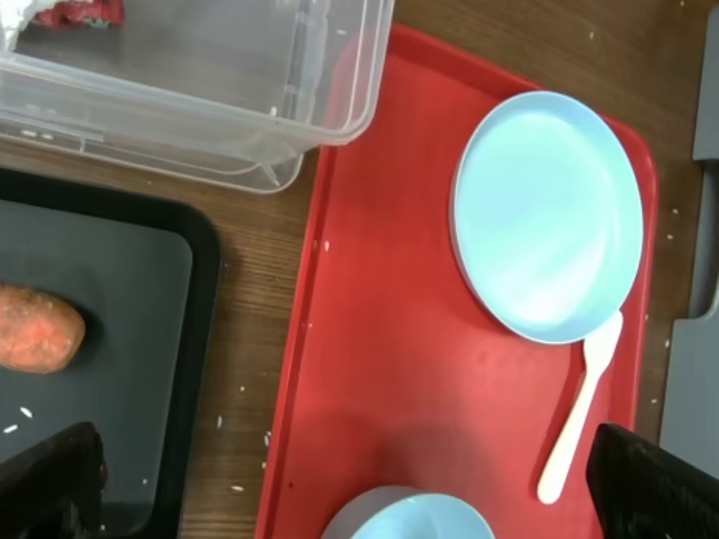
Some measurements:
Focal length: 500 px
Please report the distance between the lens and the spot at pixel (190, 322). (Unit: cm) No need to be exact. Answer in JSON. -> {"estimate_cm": 27}
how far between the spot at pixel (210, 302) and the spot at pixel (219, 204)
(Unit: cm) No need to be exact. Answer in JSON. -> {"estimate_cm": 6}
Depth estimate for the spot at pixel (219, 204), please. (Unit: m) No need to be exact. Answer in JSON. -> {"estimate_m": 0.29}
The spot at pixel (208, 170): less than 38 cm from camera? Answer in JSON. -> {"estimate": true}
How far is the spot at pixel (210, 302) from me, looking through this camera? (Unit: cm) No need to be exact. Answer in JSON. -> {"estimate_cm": 26}
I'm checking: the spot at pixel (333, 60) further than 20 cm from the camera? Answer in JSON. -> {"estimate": true}
